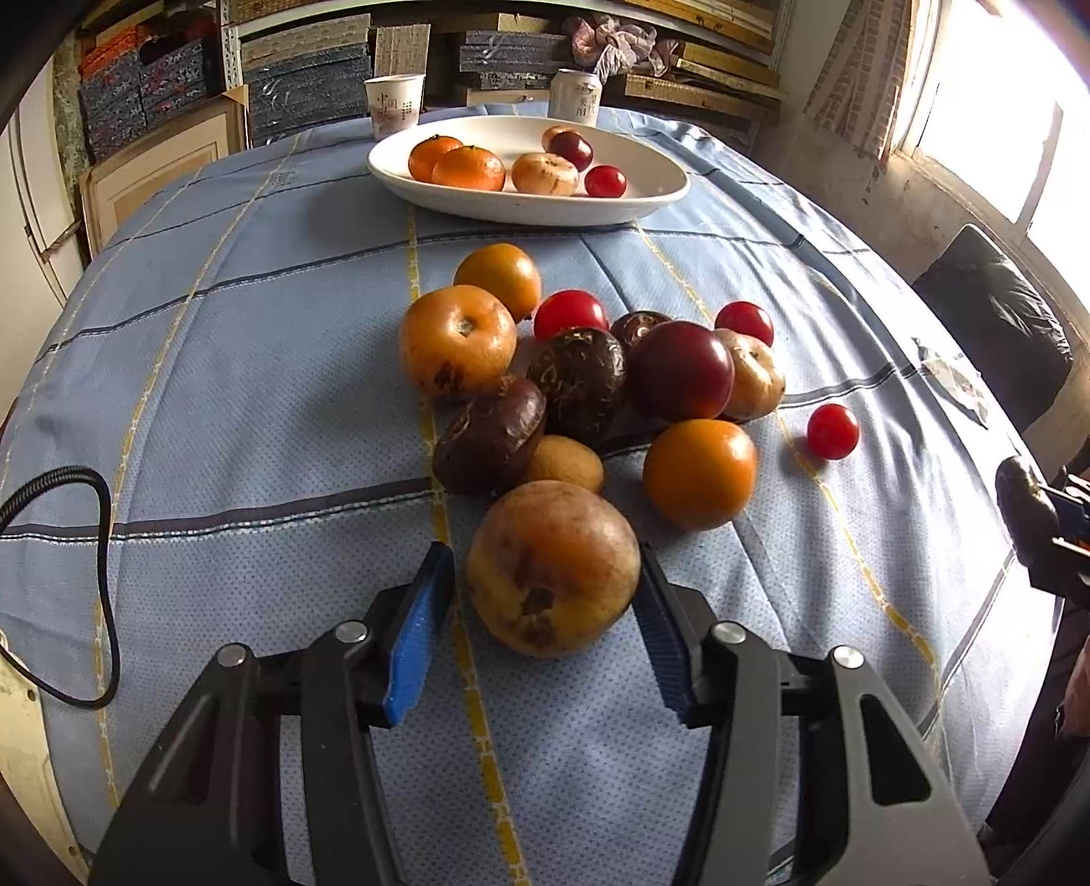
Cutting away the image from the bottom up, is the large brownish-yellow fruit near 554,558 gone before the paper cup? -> Yes
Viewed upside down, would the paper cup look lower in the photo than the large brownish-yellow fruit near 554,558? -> Yes
